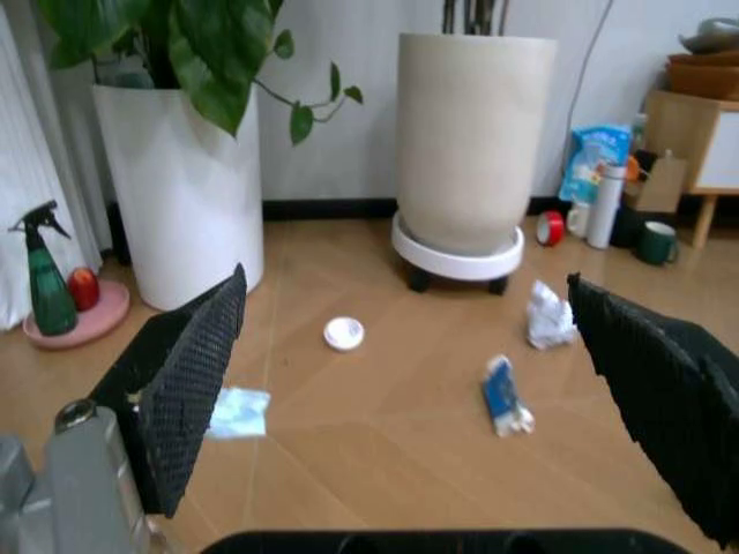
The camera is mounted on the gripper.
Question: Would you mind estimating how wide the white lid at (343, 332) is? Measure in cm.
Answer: For the white lid at (343, 332), the width is 10.2 cm.

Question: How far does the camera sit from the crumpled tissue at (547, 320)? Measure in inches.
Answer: The camera sees the crumpled tissue at (547, 320) at a depth of 35.7 in.

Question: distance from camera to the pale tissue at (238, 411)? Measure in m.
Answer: The depth of the pale tissue at (238, 411) is 0.748 m.

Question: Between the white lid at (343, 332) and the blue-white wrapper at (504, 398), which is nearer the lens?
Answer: In the depth comparison of the blue-white wrapper at (504, 398) and the white lid at (343, 332), the closer one is the blue-white wrapper.

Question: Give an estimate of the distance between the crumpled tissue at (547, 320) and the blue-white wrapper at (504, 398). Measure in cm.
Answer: A straight line from the crumpled tissue at (547, 320) to the blue-white wrapper at (504, 398) would be 25.7 cm long.

